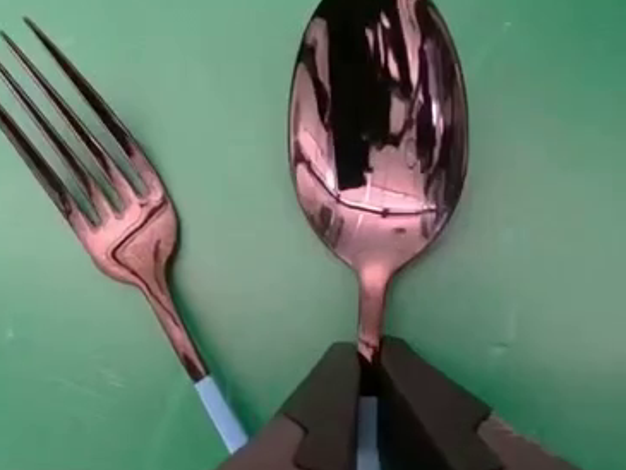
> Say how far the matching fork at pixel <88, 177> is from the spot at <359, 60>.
~0.05 metres
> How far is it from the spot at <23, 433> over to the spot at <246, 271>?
~0.05 metres
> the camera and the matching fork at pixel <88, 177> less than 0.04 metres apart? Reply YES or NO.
NO
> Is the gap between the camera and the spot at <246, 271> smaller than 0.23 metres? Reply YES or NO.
YES
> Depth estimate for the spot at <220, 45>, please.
~0.11 metres
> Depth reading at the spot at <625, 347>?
~0.09 metres
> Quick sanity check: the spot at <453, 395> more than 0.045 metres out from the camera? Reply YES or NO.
YES
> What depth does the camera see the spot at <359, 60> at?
~0.09 metres
